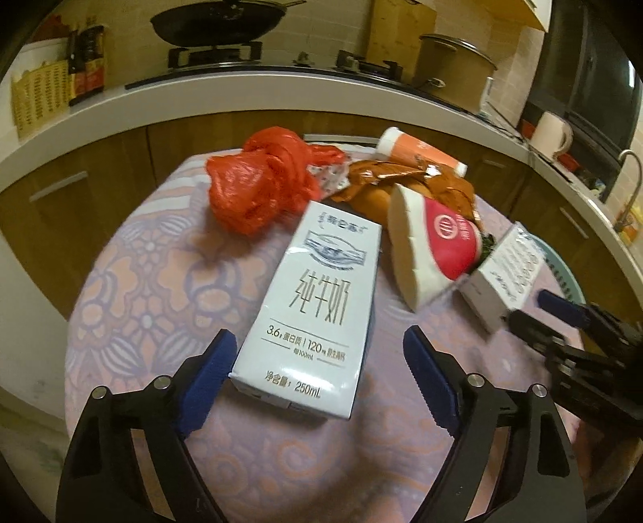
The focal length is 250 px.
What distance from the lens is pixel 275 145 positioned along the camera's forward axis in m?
0.156

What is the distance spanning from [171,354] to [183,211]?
0.129 metres

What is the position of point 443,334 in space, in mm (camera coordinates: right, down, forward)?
(92, 51, 164)

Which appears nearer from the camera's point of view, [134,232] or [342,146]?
[134,232]

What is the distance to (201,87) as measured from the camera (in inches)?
8.29

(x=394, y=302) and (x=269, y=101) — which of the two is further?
(x=269, y=101)

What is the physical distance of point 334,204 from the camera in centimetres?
21.7

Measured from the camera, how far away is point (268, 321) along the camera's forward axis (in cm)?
10.6

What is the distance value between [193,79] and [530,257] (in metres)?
0.423

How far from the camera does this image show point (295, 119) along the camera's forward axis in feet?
1.001

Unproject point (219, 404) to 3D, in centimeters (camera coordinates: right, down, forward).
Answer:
(-5.4, 7.3, 10.7)

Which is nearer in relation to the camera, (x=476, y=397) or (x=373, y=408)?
(x=476, y=397)

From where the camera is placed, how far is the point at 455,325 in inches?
6.73

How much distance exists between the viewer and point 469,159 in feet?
1.617

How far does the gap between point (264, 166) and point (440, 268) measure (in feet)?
0.470

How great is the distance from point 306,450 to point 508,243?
240mm

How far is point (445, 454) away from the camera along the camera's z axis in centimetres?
10.4

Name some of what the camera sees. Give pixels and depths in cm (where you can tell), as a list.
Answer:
- kettle (550, 130)
- red plastic bag (256, 189): 14.0 cm
- orange cup (418, 151): 27.3 cm
- pot (454, 64)
- kitchen counter (241, 88): 23.3 cm
- lilac cloth (132, 289): 13.4 cm
